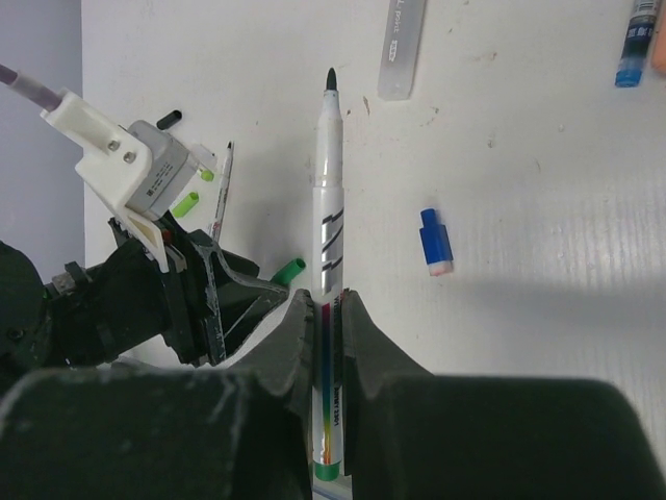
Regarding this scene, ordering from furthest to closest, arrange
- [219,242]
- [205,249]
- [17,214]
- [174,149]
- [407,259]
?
[17,214], [219,242], [407,259], [205,249], [174,149]

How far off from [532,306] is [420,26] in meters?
0.186

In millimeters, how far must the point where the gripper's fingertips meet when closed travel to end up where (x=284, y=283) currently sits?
196

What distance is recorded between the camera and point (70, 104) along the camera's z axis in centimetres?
19.9

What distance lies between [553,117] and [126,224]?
8.99 inches

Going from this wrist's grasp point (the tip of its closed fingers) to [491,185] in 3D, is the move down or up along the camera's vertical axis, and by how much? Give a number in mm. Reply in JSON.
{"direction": "up", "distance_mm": 56}

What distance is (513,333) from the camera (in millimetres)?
221

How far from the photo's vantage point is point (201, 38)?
437 mm

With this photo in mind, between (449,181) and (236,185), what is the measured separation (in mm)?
221

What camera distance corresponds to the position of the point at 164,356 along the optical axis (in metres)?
0.494

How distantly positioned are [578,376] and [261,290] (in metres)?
0.208

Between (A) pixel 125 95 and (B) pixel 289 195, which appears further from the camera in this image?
(A) pixel 125 95

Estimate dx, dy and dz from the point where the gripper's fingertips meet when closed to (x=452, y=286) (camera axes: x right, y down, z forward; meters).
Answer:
(0.073, 0.003, 0.096)

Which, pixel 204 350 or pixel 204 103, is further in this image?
pixel 204 103

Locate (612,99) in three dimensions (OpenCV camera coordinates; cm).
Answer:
(13.3, -7.3, 19.1)

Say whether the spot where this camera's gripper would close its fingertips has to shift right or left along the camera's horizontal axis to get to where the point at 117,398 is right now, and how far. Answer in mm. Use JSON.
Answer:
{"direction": "left", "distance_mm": 16}

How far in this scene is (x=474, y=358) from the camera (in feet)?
0.777

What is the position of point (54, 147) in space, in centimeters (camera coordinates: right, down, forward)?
(-51.2, -19.3, 73.3)

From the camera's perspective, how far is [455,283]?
0.801 ft

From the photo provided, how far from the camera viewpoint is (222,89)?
0.409 m

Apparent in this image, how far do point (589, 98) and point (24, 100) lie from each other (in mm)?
860

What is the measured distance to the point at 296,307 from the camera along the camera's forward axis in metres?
0.123

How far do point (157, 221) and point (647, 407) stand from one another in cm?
27.2

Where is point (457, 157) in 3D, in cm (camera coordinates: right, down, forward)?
(7.4, -5.7, 24.3)

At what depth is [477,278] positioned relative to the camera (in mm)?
235

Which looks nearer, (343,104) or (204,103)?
(343,104)

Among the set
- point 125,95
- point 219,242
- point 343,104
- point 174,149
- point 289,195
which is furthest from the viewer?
point 125,95
